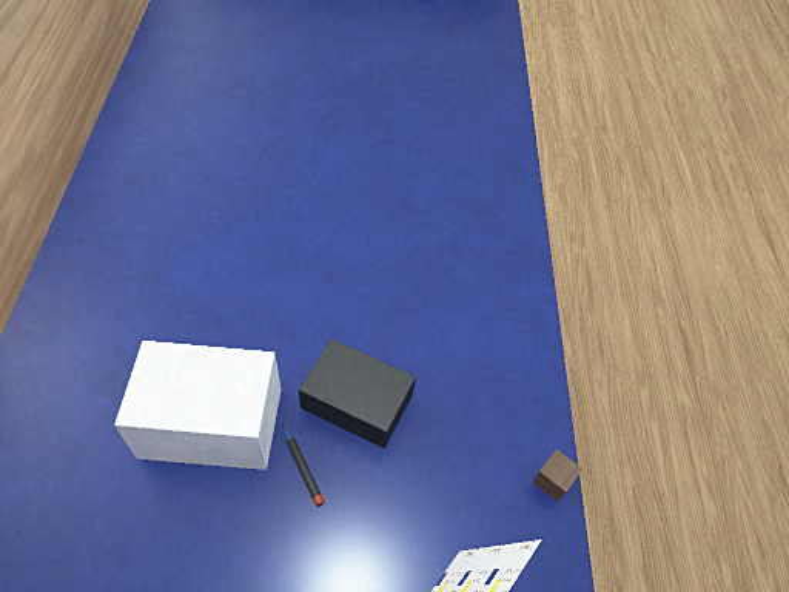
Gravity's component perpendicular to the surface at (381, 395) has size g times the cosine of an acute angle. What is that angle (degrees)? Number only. 0
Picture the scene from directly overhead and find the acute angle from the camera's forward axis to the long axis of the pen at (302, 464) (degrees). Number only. 33
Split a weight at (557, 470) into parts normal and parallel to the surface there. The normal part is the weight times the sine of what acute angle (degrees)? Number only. 89
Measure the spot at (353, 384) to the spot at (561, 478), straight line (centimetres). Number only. 22
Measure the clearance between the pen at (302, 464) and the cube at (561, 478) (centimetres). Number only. 20
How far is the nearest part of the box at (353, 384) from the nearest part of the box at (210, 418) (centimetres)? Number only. 2
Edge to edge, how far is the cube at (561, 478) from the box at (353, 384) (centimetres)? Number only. 15
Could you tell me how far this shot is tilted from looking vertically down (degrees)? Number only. 35
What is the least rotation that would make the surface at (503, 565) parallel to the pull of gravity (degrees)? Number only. 18
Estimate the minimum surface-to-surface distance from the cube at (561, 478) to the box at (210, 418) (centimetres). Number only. 26
